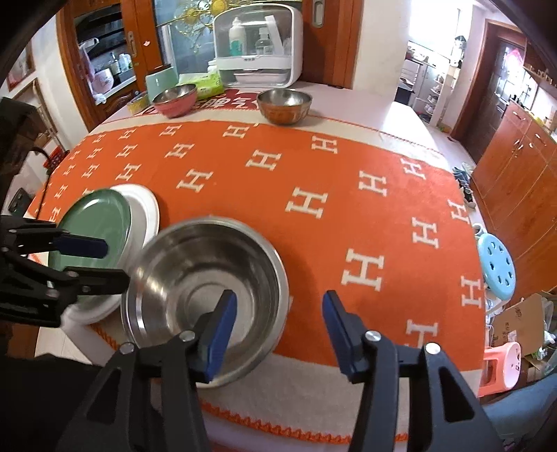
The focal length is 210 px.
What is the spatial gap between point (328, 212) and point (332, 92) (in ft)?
1.656

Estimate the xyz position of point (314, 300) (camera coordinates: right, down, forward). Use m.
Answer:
(0.035, 0.061, 0.203)

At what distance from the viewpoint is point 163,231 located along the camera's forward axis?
187mm

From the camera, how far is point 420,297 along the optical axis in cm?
19.9

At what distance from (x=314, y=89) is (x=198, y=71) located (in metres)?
0.513

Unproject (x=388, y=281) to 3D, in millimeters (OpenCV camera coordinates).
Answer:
(122, 47, 212)

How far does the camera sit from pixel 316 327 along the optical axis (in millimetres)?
189

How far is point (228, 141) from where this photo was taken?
355mm

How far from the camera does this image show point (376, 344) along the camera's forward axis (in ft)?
0.227

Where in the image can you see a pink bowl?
(175, 98)

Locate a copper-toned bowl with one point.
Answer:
(284,104)

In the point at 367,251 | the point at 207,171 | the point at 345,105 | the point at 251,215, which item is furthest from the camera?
the point at 345,105

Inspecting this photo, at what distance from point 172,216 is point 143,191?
0.229 ft

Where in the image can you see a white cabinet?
[258, 45]

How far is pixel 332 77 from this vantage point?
553 millimetres

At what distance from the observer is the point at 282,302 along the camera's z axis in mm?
154

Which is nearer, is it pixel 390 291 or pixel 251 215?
pixel 390 291

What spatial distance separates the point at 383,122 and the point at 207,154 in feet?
1.368

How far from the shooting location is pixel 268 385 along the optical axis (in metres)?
0.159
